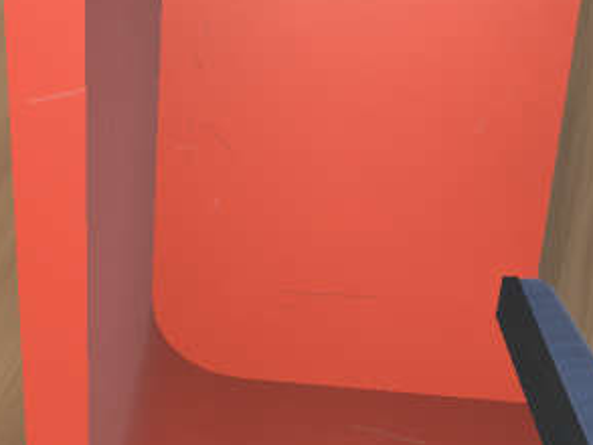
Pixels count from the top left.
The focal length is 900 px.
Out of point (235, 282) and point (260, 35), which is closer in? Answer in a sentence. Point (260, 35) is nearer the lens.
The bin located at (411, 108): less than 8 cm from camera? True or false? False
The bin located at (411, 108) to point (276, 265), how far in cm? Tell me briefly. approx 3.6 cm
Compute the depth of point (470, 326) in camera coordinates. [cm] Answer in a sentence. The depth is 16.1 cm.
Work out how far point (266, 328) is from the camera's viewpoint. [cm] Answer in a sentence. Its depth is about 16.1 cm.
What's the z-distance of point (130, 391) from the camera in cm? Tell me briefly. Roughly 13.7 cm from the viewpoint.
